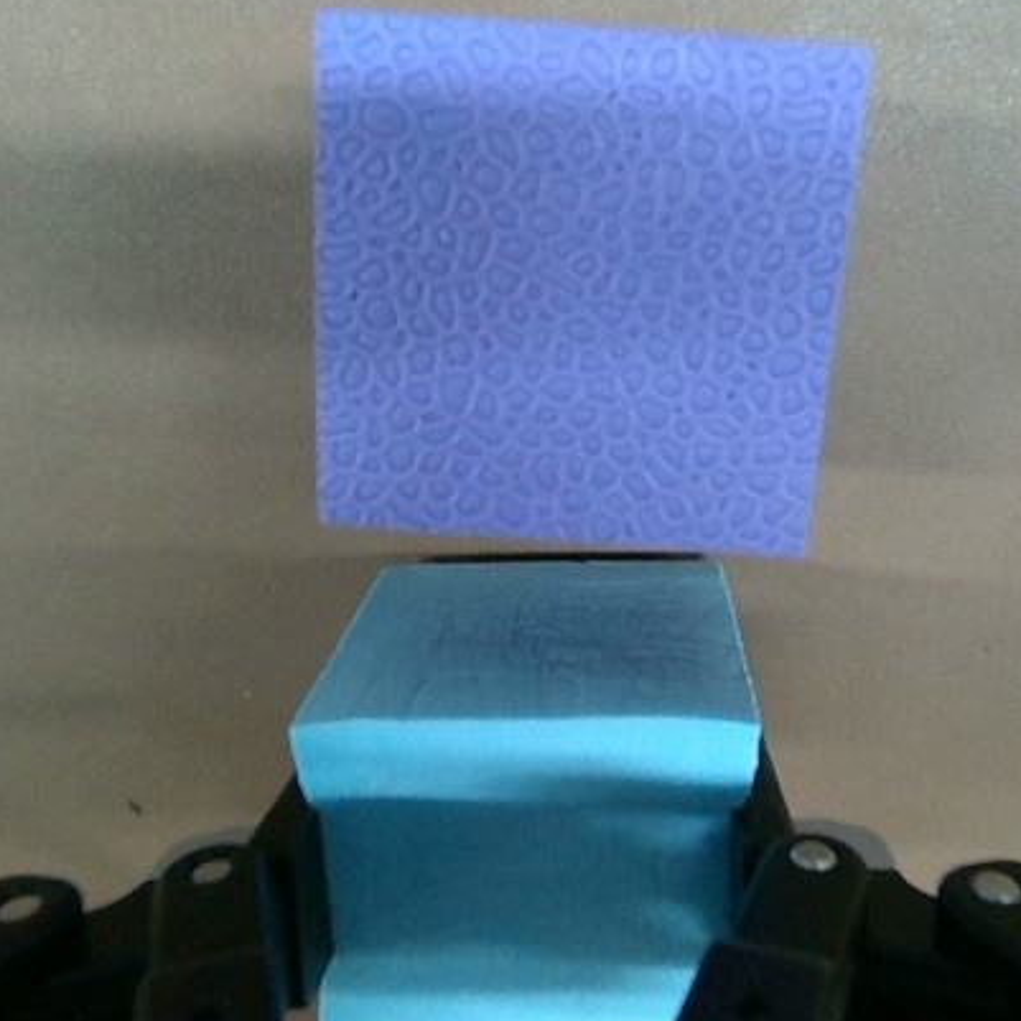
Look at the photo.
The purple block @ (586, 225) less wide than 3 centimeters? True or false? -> false
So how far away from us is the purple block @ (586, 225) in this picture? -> about 11.0 centimeters
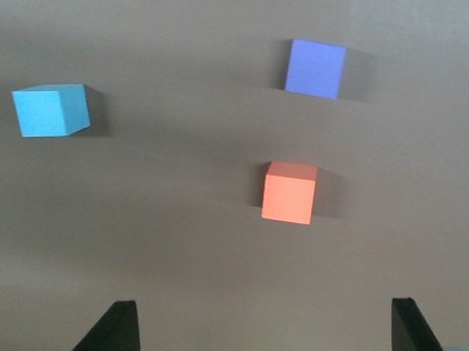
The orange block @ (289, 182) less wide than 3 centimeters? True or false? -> false
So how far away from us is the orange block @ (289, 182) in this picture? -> about 53.8 centimeters
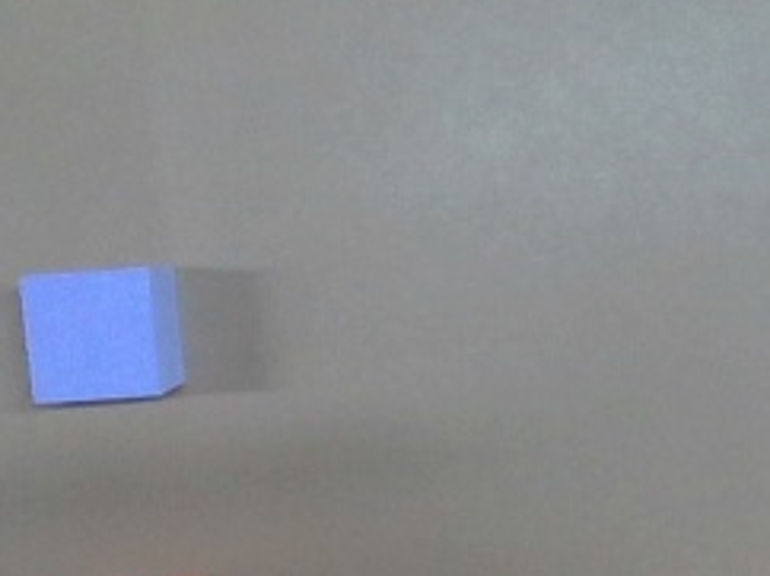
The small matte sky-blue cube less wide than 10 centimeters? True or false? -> true
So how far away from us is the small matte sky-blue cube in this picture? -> about 57.2 centimeters
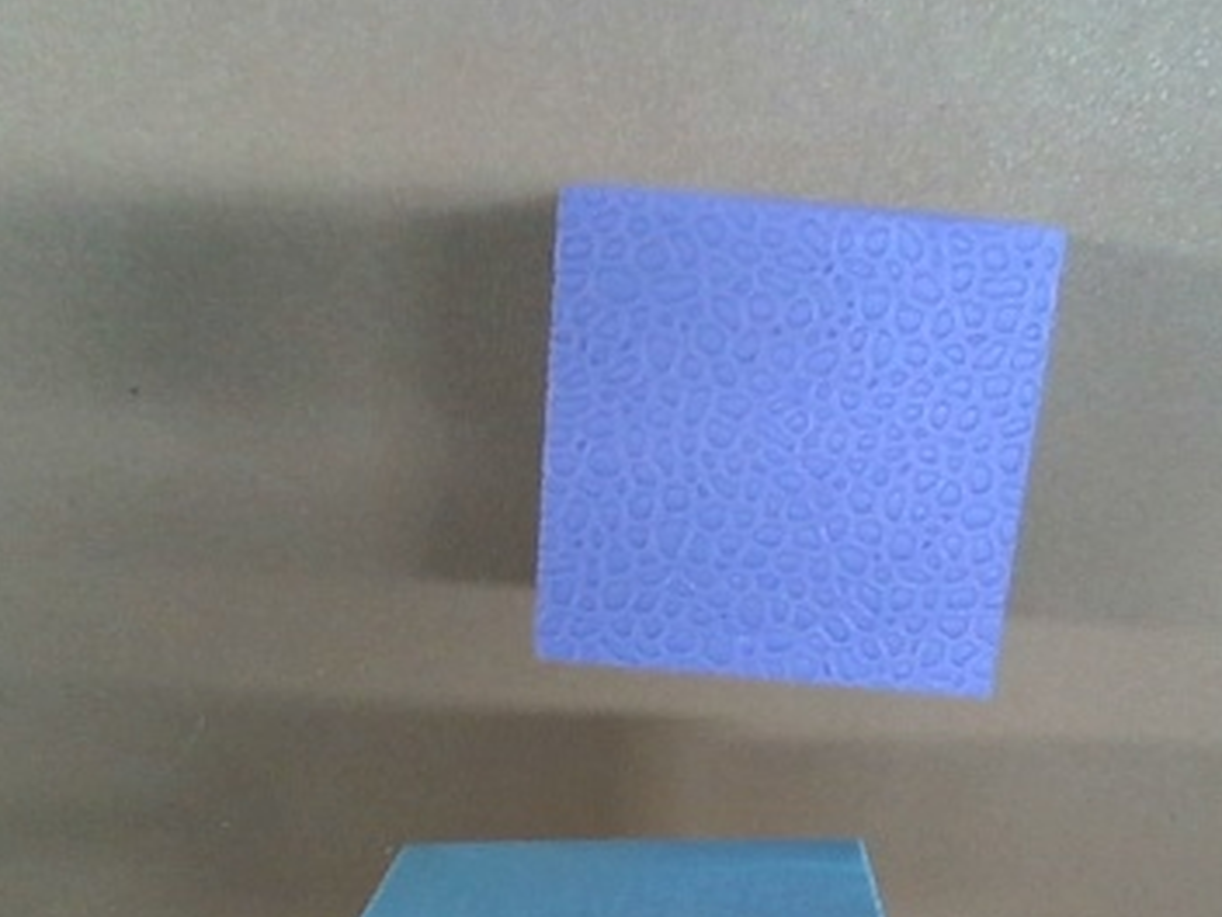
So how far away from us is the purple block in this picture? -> about 16.4 centimeters
